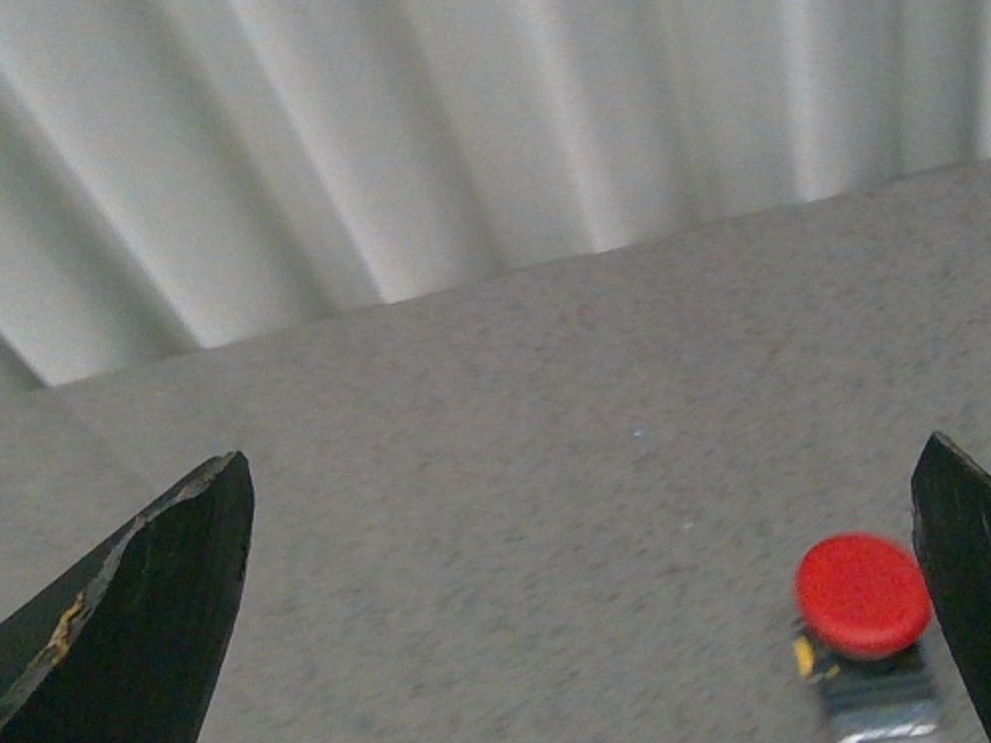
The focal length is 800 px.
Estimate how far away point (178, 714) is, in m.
0.082
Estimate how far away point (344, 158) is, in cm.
53.6
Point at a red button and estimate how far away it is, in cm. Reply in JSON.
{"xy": [866, 596], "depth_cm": 24.2}
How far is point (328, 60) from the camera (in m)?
0.502
